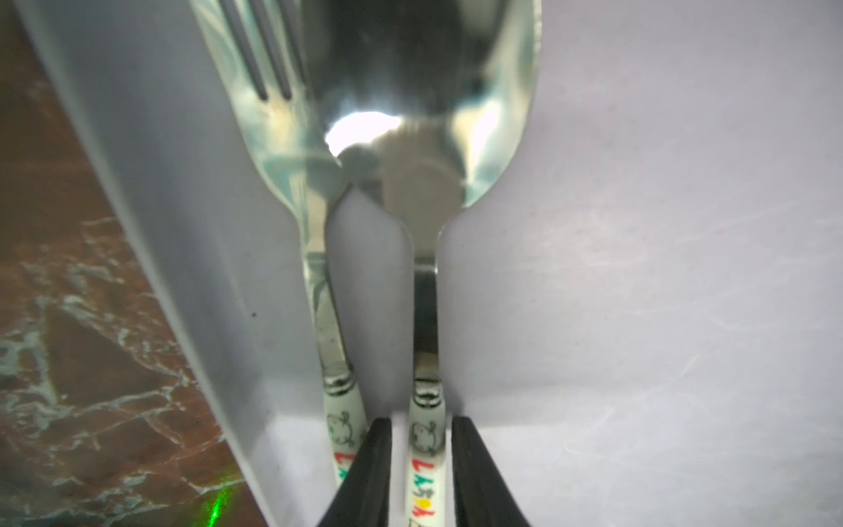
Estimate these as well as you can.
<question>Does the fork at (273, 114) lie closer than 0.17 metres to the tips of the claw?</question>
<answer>Yep</answer>
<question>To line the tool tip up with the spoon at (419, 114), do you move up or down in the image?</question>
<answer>Up</answer>
